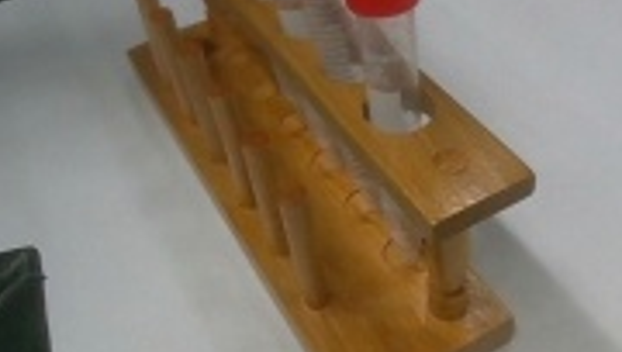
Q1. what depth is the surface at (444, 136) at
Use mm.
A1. Approximately 224 millimetres.

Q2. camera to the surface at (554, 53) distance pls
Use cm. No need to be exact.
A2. It's about 38 centimetres away.

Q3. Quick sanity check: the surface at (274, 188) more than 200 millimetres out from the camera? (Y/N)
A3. Y

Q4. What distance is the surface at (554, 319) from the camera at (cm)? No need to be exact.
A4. Looks like 27 centimetres.

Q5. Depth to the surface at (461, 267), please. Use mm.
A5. The surface at (461, 267) sits about 241 millimetres away.

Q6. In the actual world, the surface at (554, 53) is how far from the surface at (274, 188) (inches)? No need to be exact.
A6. Roughly 8 inches.

